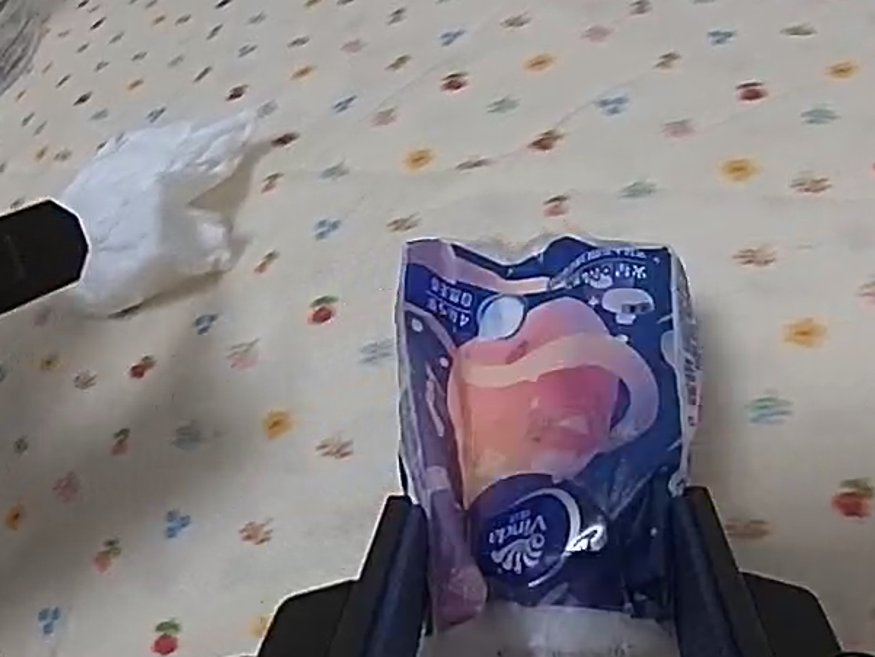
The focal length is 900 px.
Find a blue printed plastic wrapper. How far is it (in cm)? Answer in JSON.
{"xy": [552, 375], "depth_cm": 13.2}
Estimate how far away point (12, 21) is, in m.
0.379
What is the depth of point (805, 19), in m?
0.247
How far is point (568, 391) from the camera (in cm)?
13.0
